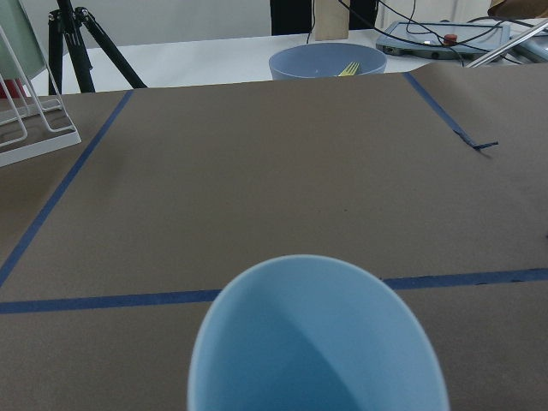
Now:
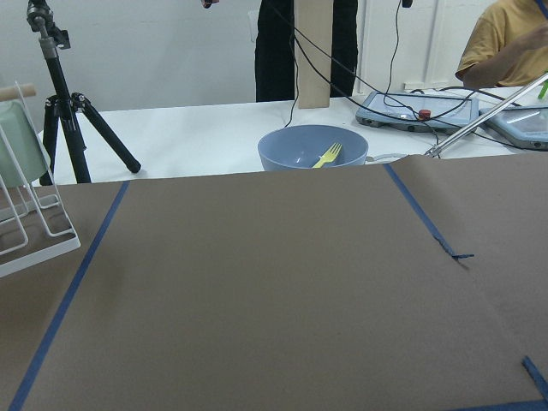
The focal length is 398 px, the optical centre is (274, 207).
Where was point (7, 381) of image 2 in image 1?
[0, 247]
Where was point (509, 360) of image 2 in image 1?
[532, 234]
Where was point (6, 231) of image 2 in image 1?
[7, 131]
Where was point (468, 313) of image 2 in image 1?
[488, 194]
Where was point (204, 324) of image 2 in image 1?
[203, 203]
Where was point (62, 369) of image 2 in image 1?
[56, 238]
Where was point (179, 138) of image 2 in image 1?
[190, 68]
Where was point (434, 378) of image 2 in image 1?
[447, 247]
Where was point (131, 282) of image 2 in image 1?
[131, 169]
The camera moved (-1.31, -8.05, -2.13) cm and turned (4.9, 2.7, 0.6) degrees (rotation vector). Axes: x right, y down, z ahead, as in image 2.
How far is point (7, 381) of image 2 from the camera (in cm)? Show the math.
Match in image 1: (0, 247)
Lens distortion: small
Corrected for the turn = (0, 247) rotated by (-4.9, -2.7, -0.6) degrees = (-32, 287)
Disparity in y = 287 - 381 = -94 px
Pixels from centre = 287 - 207 = 80 px
Depth = (focal length * move down - pixels from centre * move ahead) / disparity = (398 * (-8.05) - 80 * (-2.13)) / (-94) = (-3203.9 - (-170.4)) / (-94) = -3033.5 / (-94) = 32.3 cm
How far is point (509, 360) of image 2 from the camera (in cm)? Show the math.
Match in image 1: (532, 234)
Lens distortion: small
Corrected for the turn = (532, 234) rotated by (-4.9, -2.7, -0.6) degrees = (509, 265)
Disparity in y = 265 - 360 = -95 px
Pixels from centre = 265 - 207 = 58 px
Depth = (focal length * move down - pixels from centre * move ahead) / disparity = (398 * (-8.05) - 58 * (-2.13)) / (-95) = (-3203.9 - (-123.54)) / (-95) = -3080.36 / (-95) = 32.4 cm
